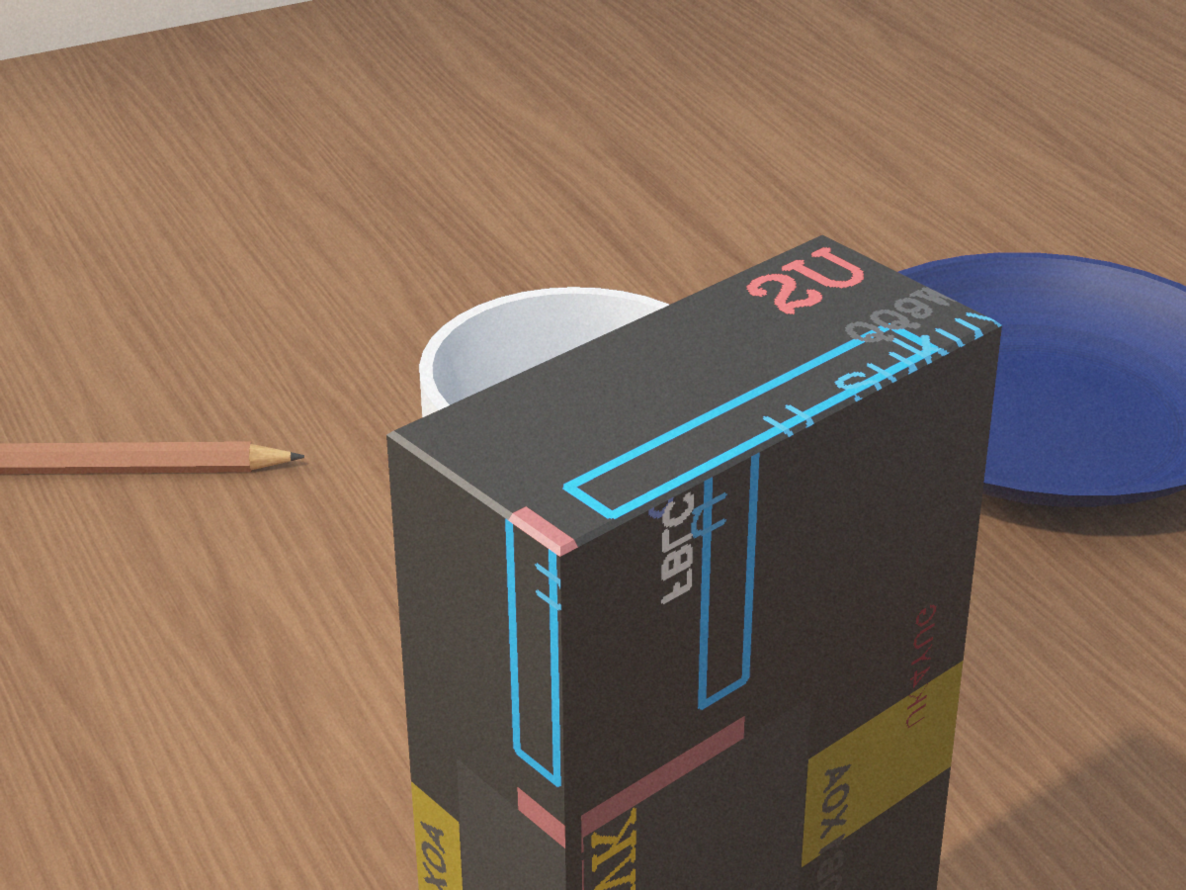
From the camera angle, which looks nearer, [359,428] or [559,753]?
[559,753]

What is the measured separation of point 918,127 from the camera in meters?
0.800

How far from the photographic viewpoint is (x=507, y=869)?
1.114 ft

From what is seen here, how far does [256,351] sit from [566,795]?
0.378m

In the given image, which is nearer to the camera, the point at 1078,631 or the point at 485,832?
the point at 485,832

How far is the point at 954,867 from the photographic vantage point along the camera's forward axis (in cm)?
48.7

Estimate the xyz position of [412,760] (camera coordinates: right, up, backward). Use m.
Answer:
(-0.029, -0.051, -0.351)

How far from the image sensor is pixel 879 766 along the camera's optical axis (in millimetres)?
375

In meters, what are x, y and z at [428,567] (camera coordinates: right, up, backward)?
(-0.024, -0.018, -0.322)

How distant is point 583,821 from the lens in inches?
12.68

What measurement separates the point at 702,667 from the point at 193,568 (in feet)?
0.930

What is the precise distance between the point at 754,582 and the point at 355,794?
20.9 centimetres

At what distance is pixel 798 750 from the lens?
0.355m

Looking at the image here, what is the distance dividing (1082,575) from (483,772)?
0.284 m

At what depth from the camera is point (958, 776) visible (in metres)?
0.512

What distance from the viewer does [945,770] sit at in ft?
1.286

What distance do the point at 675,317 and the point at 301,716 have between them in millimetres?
225

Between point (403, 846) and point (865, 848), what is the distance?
14.4cm

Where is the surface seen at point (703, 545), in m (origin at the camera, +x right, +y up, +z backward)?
(0.016, -0.014, -0.312)

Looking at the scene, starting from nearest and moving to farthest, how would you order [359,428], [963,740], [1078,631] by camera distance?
[963,740] < [1078,631] < [359,428]

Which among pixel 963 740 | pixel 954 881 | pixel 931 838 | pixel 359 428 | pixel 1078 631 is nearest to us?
pixel 931 838

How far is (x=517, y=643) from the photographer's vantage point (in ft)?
1.016
